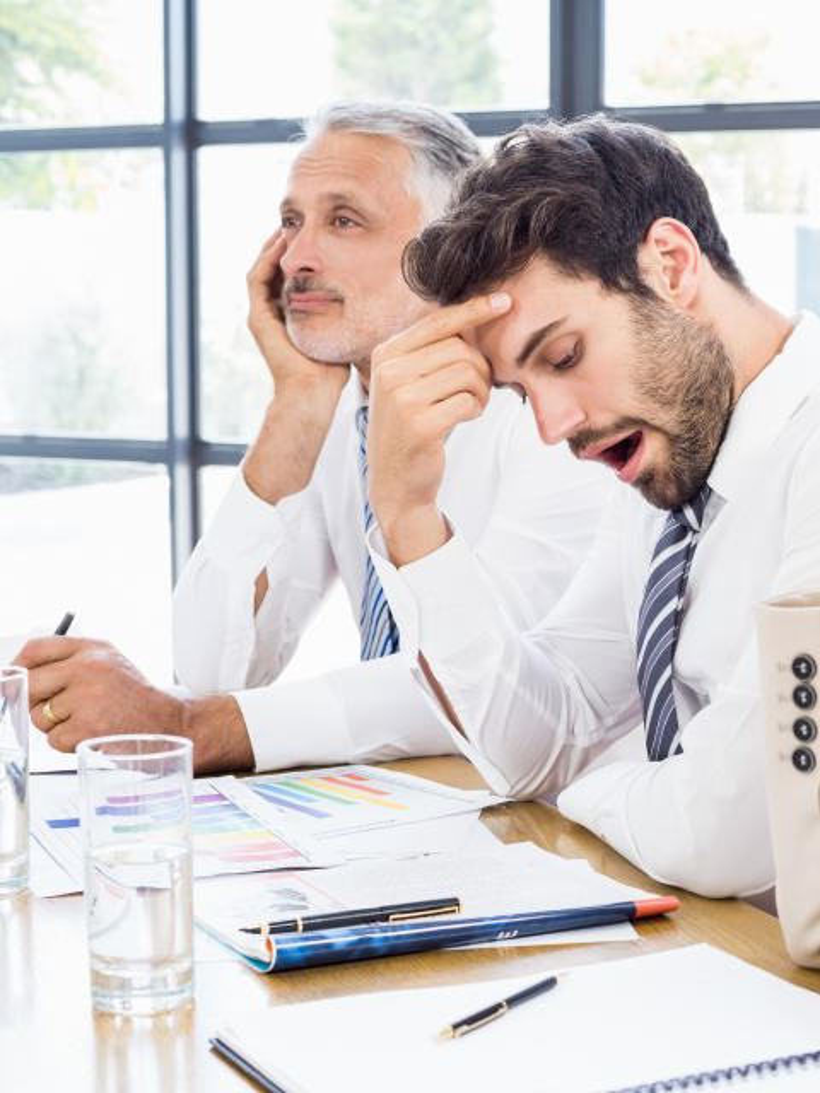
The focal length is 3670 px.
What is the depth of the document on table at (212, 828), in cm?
238.8
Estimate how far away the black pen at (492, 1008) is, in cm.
202.5
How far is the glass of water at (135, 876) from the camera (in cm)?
205.8
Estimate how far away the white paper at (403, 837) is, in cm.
239.4
